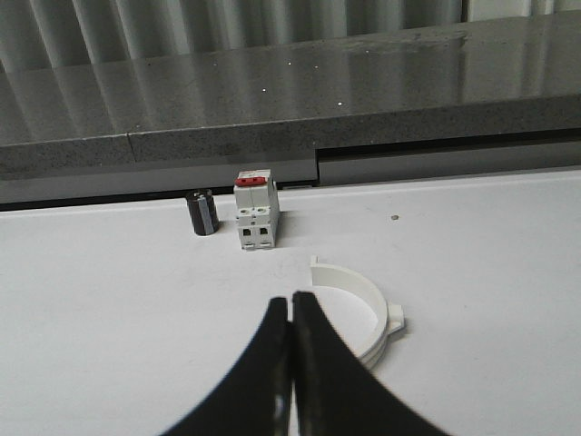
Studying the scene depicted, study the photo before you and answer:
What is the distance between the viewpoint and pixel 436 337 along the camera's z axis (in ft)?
1.103

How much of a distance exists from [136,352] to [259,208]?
177mm

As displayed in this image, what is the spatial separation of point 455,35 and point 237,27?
18.75 inches

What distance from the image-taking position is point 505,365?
30.7 cm

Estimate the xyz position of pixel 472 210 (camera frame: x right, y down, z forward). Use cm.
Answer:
(20.0, 0.3, 48.6)

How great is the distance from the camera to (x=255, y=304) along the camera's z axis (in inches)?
15.49

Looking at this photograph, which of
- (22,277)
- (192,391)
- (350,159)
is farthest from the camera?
(350,159)

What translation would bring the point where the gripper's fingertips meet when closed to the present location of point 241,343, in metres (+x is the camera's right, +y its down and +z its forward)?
(-0.040, 0.076, 0.237)

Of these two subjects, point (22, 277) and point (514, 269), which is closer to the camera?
point (514, 269)

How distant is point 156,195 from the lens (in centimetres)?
61.1

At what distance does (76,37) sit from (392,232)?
993mm

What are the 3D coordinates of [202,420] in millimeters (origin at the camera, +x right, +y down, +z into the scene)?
(-12, 30, 64)

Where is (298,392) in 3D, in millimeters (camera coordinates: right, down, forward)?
(2, 39, 95)

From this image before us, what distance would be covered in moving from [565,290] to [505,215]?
0.400ft

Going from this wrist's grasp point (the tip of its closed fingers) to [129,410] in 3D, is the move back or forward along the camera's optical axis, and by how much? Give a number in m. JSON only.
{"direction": "forward", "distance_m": 0.196}

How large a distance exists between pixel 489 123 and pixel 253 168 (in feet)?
0.935

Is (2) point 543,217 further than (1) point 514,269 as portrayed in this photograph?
Yes

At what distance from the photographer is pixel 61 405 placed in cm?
32.2

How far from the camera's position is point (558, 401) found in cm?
27.8

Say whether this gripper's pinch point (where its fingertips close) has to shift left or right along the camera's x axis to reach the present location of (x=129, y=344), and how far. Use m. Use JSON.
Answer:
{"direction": "left", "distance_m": 0.132}

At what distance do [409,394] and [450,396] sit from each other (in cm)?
2.5

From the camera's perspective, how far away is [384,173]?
1.880 feet

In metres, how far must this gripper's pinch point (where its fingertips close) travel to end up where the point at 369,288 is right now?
0.262

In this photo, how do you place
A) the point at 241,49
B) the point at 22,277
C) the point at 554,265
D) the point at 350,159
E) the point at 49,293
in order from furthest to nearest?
1. the point at 241,49
2. the point at 350,159
3. the point at 22,277
4. the point at 49,293
5. the point at 554,265

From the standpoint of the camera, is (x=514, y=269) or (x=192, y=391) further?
(x=514, y=269)

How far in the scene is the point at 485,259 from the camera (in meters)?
0.411

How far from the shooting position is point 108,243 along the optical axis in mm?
515
